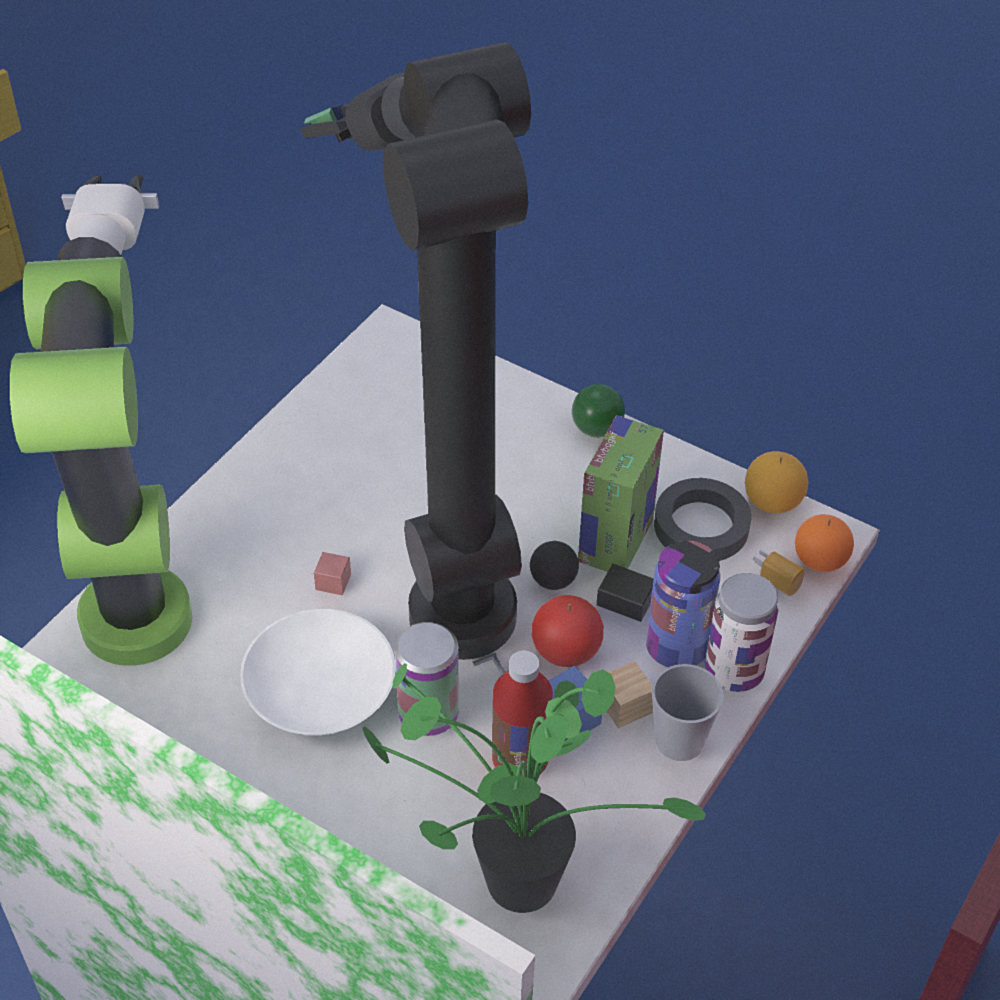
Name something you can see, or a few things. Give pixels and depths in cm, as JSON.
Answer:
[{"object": "jar", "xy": [742, 631], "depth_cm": 176.9}, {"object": "bottle", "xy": [518, 707], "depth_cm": 168.5}]

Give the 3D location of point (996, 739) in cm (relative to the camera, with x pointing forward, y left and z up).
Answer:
(270.2, -79.6, -38.4)

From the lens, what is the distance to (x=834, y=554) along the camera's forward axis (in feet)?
6.33

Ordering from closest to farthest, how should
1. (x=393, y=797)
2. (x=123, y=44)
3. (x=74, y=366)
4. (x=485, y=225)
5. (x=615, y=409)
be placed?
(x=485, y=225)
(x=74, y=366)
(x=393, y=797)
(x=615, y=409)
(x=123, y=44)

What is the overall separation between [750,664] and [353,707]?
43.1 centimetres

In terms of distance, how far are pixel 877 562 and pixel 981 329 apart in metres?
0.67

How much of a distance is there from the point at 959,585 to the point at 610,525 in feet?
3.99

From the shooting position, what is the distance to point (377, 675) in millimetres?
1844

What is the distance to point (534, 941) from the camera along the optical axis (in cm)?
165.4

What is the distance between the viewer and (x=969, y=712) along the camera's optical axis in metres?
2.74

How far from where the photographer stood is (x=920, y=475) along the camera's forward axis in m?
3.08

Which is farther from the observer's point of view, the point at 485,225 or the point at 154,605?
the point at 154,605

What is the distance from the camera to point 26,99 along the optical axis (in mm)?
3827

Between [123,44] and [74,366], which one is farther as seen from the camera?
[123,44]

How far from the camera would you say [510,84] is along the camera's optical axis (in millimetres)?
1652

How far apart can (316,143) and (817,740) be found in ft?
5.94

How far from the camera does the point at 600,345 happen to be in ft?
10.85

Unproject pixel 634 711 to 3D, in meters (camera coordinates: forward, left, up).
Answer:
(1.814, -0.145, -0.227)
